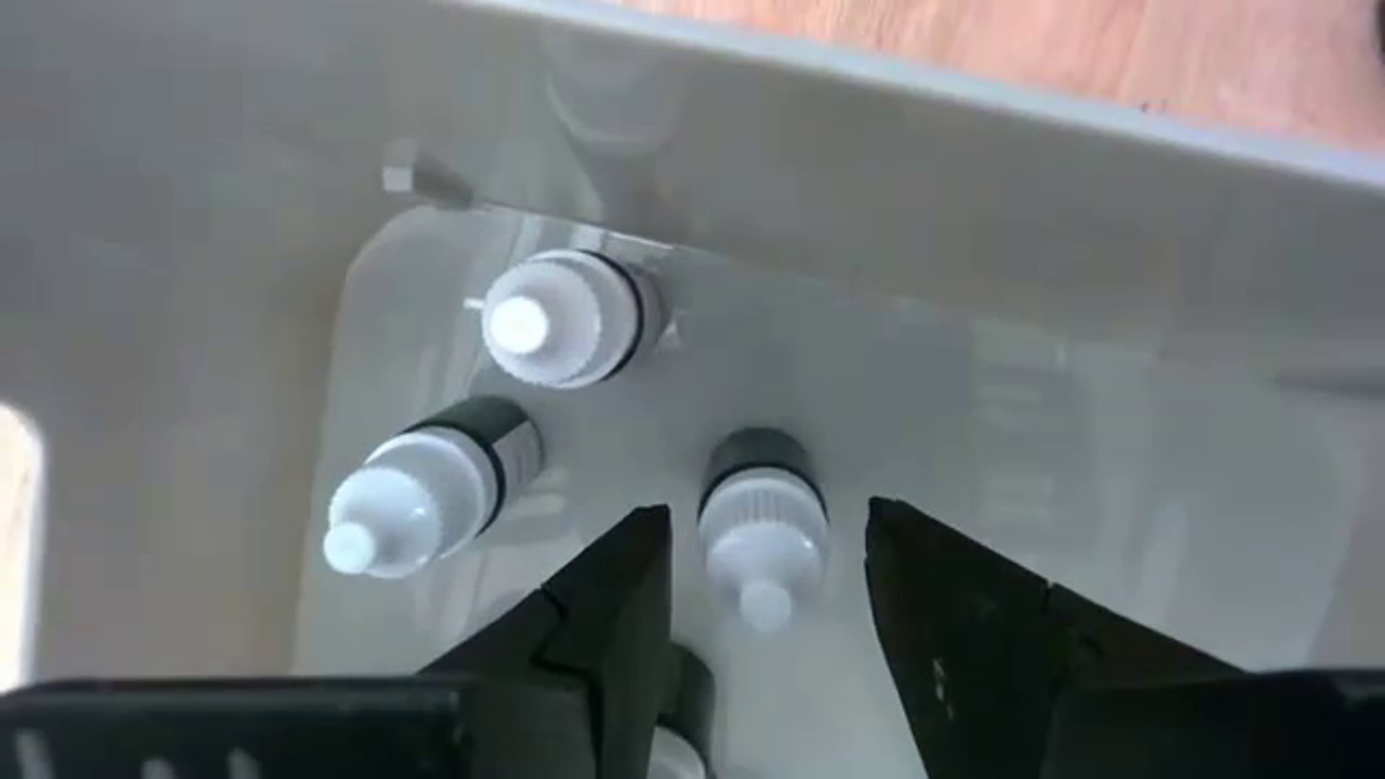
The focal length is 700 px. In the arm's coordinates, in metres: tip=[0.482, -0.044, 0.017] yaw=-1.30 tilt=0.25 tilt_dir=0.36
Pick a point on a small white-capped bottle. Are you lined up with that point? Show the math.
Small white-capped bottle: at (762, 520)
Spot straight below the gripper: (763, 518)
Gap right in the image ≈ -0.001 m
Gap up in the image ≈ 0.007 m
Image right, in the arm's axes = (cos(yaw), sin(yaw)) = (cos(-1.30), sin(-1.30)) = (0.267, -0.964)
Image up, in the arm's axes = (-sin(yaw), cos(yaw)) = (0.964, 0.267)
Move = gap right × image right + gap up × image up = -0.001 × (0.267, -0.964) + 0.007 × (0.964, 0.267) = (0.006, 0.003) m
Target = tip + move = (0.482, -0.044) + (0.006, 0.003) = (0.488, -0.041) m
Distance to move = √(0.006² + 0.003²) = 0.007 m
Lined up (within 0.02 m)? 0.007 < 0.02, so yes
